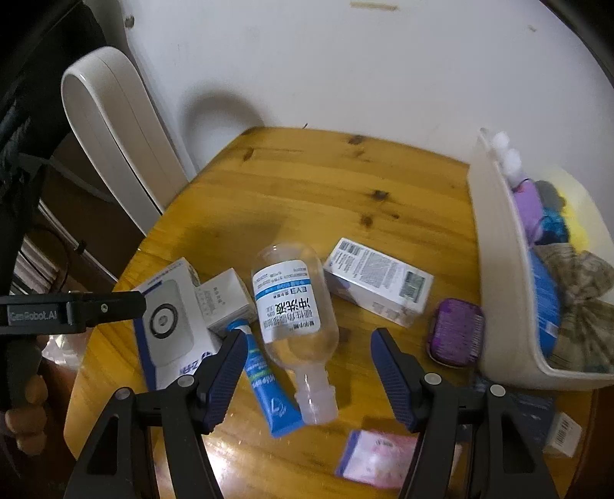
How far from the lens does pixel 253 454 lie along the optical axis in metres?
0.139

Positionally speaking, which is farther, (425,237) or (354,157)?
(354,157)

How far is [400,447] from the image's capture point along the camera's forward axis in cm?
12.0

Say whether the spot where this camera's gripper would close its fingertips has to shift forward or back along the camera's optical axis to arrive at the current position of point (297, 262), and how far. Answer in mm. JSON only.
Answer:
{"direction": "forward", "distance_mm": 31}

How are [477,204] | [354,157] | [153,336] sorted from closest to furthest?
1. [153,336]
2. [477,204]
3. [354,157]

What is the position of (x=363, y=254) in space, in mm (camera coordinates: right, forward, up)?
(44, 190, 10)

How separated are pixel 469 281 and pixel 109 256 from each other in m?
0.842

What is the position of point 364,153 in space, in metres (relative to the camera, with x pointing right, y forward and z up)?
(0.082, 0.320, 0.169)

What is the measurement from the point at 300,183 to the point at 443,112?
0.242 metres

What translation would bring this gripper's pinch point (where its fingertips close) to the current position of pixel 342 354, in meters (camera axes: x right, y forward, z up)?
(0.025, 0.051, -0.034)

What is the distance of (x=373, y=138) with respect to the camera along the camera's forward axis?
0.345 metres

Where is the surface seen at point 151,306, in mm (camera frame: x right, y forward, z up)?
(-147, 182, -36)

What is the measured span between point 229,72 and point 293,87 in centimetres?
13.2

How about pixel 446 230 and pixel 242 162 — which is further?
pixel 242 162

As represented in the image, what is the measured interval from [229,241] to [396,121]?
0.993ft

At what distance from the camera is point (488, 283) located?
0.173 m

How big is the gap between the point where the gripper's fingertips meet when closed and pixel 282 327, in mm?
22

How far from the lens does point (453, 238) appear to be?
8.98 inches

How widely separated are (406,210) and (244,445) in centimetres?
28.6

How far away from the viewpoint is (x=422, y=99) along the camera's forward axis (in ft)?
0.820

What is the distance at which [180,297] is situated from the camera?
18.6 centimetres

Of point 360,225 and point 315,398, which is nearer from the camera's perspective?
point 315,398

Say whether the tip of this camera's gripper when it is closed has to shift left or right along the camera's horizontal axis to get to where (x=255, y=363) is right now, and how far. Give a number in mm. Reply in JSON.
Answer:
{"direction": "left", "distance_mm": 42}

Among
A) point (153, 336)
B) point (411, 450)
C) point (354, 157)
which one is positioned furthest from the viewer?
point (354, 157)

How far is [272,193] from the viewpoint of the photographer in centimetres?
28.8

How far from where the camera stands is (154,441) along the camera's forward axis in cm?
13.9

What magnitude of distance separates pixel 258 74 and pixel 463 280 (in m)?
0.432
